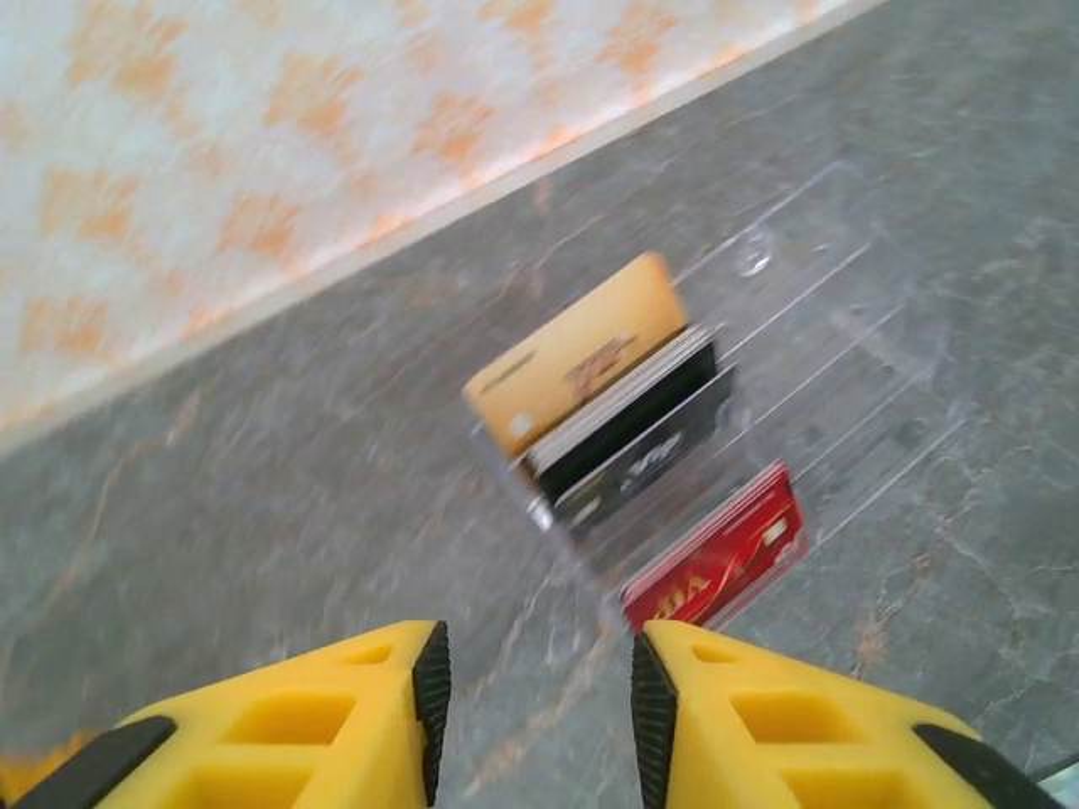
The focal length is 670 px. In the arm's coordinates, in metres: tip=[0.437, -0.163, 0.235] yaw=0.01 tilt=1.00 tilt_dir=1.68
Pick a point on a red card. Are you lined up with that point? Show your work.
Red card: at (717, 546)
Going straight down, the gripper lands at: (630, 748)
Error right in the image ≈ 0.043 m
Error up in the image ≈ 0.071 m
Image right, in the arm's axes = (cos(yaw), sin(yaw)) = (cos(0.01), sin(0.01)) = (1.000, 0.010)
Image up, in the arm's axes = (-sin(yaw), cos(yaw)) = (-0.010, 1.000)
Move = error right × image right + error up × image up = 0.043 × (1.000, 0.010) + 0.071 × (-0.010, 1.000) = (0.042, 0.071) m
New position = tip + move = (0.437, -0.163) + (0.042, 0.071) = (0.479, -0.092) m
Length of the move = √(0.042² + 0.071²) = 0.082 m
Lined up (within 0.02 m)? 0.082 ≥ 0.02, so no
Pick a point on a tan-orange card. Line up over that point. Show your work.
Tan-orange card: at (582, 354)
Going straight down, the gripper lands at: (630, 748)
Error right in the image ≈ -0.003 m
Error up in the image ≈ 0.129 m
Image right, in the arm's axes = (cos(yaw), sin(yaw)) = (cos(0.01), sin(0.01)) = (1.000, 0.010)
Image up, in the arm's axes = (-sin(yaw), cos(yaw)) = (-0.010, 1.000)
Move = error right × image right + error up × image up = -0.003 × (1.000, 0.010) + 0.129 × (-0.010, 1.000) = (-0.004, 0.129) m
New position = tip + move = (0.437, -0.163) + (-0.004, 0.129) = (0.433, -0.034) m
Length of the move = √((-0.004)² + 0.129²) = 0.129 m
Lined up before moving (within 0.02 m)? 0.129 ≥ 0.02, so no
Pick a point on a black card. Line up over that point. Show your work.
Black card: at (649, 452)
Going straight down, the gripper lands at: (630, 748)
Error right in the image ≈ 0.019 m
Error up in the image ≈ 0.099 m
Image right, in the arm's axes = (cos(yaw), sin(yaw)) = (cos(0.01), sin(0.01)) = (1.000, 0.010)
Image up, in the arm's axes = (-sin(yaw), cos(yaw)) = (-0.010, 1.000)
Move = error right × image right + error up × image up = 0.019 × (1.000, 0.010) + 0.099 × (-0.010, 1.000) = (0.018, 0.099) m
New position = tip + move = (0.437, -0.163) + (0.018, 0.099) = (0.455, -0.064) m
Length of the move = √(0.018² + 0.099²) = 0.101 m
Lined up before moving (within 0.02 m)? 0.101 ≥ 0.02, so no
